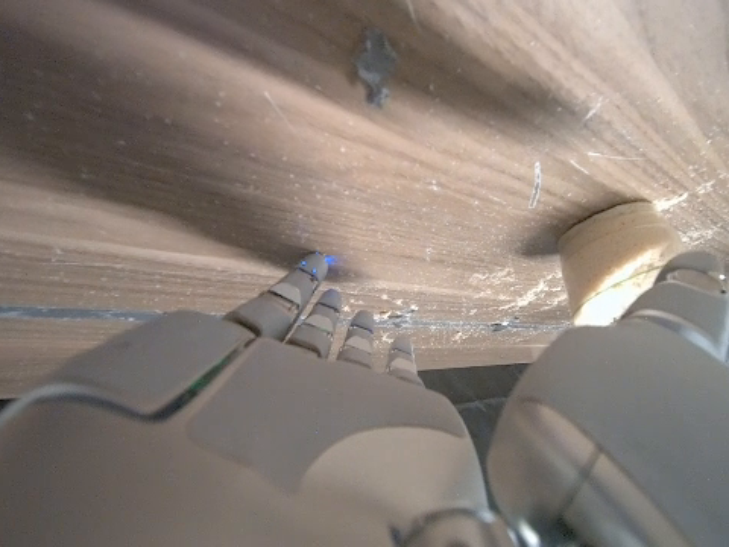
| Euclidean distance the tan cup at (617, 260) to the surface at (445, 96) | 139 mm |
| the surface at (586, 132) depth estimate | 134 mm |
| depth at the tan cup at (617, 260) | 176 mm |
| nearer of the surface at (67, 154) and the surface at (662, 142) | the surface at (67, 154) |
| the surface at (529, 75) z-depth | 108 mm |
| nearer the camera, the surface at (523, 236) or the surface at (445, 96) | the surface at (445, 96) |
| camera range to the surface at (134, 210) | 147 mm |
